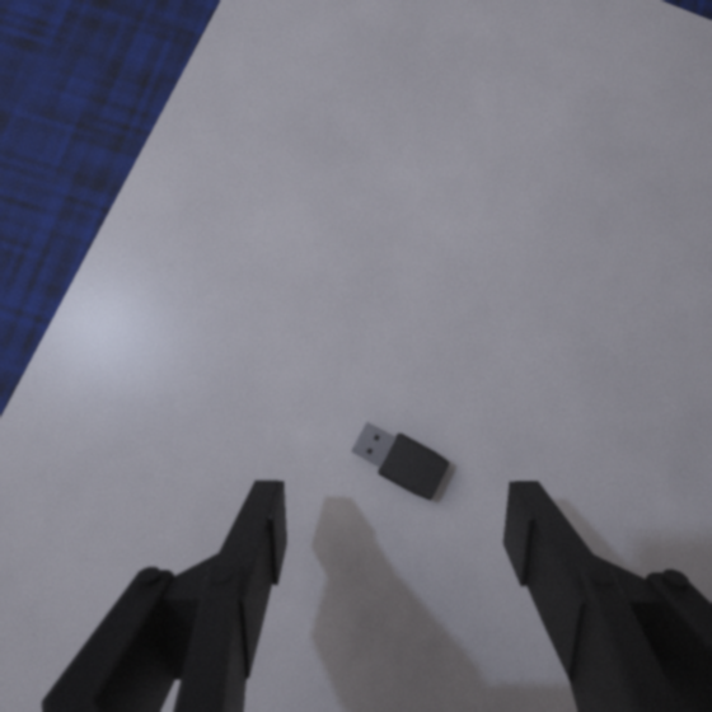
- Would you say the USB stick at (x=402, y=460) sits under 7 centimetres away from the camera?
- No
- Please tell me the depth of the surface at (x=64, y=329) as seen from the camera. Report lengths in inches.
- About 7.1 inches from the camera.
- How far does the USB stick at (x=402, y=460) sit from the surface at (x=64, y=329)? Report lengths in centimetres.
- Close to 13.2 centimetres.
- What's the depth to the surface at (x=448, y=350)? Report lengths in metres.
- Estimated at 0.184 metres.
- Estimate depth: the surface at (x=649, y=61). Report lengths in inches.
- 8.1 inches from the camera.
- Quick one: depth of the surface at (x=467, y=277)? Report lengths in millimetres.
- Its depth is about 189 millimetres.
